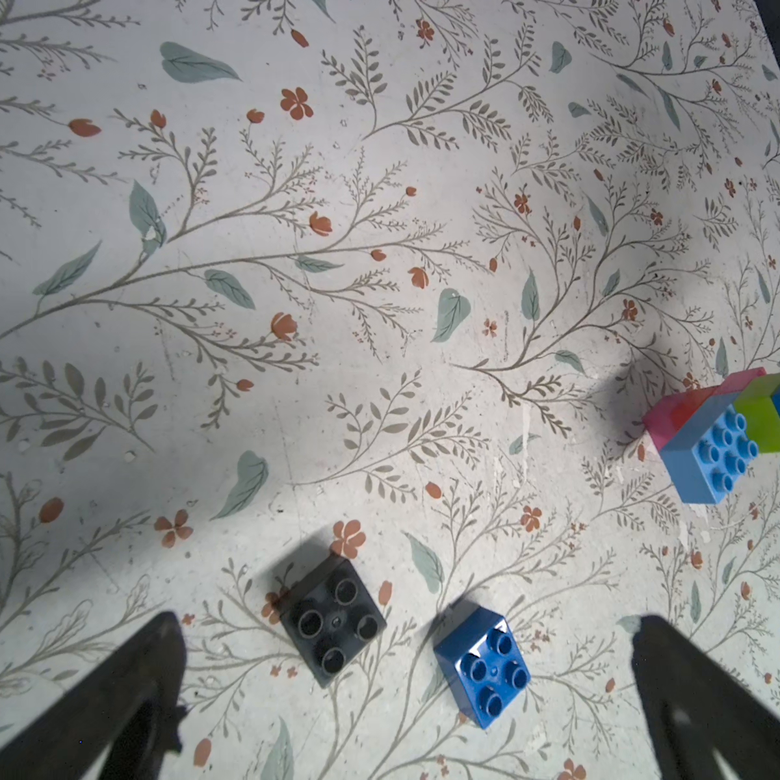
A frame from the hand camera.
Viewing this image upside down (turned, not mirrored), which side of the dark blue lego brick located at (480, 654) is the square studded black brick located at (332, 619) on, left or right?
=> right
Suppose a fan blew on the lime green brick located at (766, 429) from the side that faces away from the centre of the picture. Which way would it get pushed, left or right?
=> left
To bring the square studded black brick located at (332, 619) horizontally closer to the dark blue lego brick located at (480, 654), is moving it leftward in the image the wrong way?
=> yes
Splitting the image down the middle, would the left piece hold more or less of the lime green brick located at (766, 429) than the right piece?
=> less
